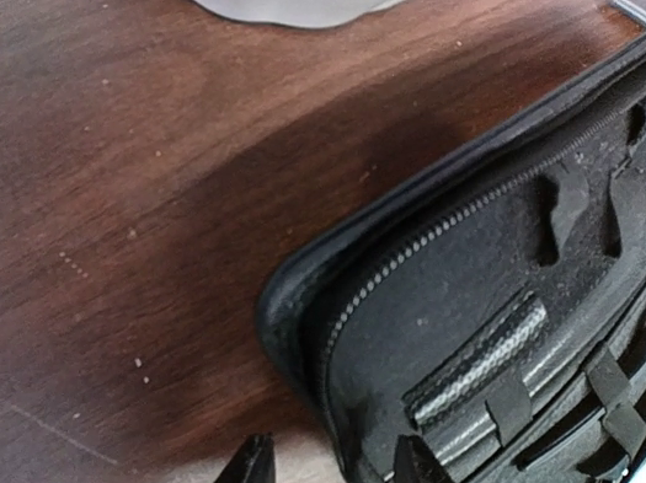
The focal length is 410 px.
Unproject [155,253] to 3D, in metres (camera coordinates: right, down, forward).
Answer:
(-0.049, 0.004, 0.114)

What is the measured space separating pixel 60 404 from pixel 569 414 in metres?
0.191

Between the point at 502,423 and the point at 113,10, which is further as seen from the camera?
the point at 502,423

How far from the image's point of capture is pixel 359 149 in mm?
131

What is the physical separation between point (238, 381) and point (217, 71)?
9.6 centimetres

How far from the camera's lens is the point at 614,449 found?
0.143m

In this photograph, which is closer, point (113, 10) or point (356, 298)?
point (356, 298)

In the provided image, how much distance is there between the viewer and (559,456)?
14.1 cm

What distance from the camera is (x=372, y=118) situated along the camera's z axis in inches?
5.19

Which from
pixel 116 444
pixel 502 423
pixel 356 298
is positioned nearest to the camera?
pixel 356 298

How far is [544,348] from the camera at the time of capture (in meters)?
0.139

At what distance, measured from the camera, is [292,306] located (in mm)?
91

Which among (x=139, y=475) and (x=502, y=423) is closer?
(x=139, y=475)

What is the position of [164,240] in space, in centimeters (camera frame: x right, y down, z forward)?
(-4.6, 0.0, 11.5)

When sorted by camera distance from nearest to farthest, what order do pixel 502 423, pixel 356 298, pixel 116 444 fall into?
pixel 356 298 → pixel 116 444 → pixel 502 423

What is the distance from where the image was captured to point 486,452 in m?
0.134

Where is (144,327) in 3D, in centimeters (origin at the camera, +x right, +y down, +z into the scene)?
(-5.3, 2.5, 11.3)

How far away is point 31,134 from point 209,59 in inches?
2.41

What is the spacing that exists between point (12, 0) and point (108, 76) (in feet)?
0.175

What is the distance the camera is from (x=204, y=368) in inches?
4.62

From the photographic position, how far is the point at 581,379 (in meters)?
0.146

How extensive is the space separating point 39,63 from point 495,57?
0.167m

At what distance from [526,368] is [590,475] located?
78mm
